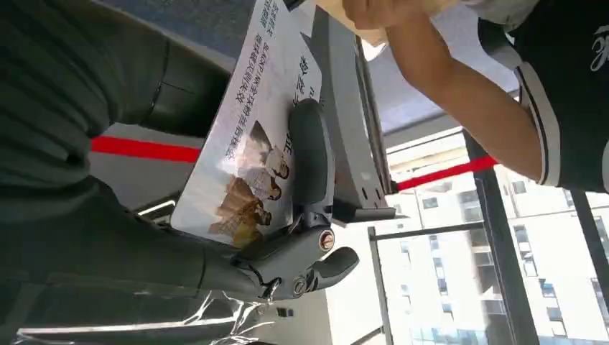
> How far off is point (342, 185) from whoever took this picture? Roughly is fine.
117 centimetres
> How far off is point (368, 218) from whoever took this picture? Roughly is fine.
104 centimetres
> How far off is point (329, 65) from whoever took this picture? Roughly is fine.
131 centimetres
